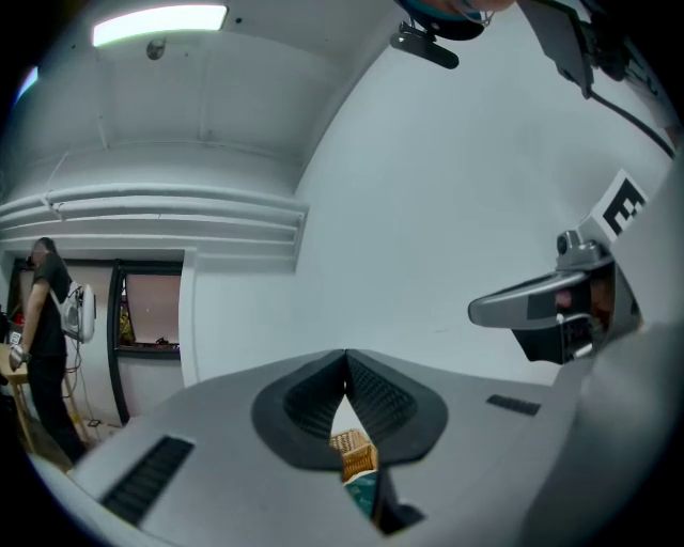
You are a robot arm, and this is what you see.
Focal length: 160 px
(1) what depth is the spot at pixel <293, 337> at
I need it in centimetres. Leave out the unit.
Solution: 140
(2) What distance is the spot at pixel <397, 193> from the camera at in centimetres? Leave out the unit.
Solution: 57
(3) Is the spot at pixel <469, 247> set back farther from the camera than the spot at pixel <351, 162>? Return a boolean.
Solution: False
